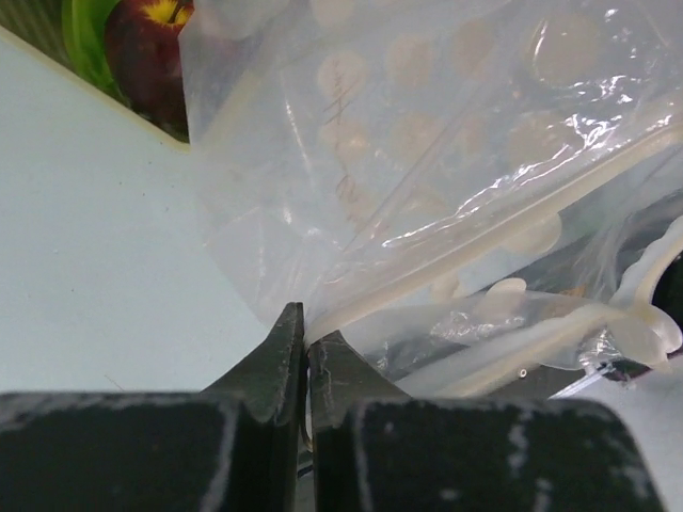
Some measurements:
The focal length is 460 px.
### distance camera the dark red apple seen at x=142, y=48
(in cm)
About 23.5 cm from the camera.

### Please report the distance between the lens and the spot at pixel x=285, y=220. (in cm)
The spot at pixel x=285, y=220 sits about 24.0 cm away.

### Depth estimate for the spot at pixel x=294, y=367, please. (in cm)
That's 9.5 cm.

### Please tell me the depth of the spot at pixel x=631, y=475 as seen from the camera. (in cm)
About 3.3 cm from the camera.

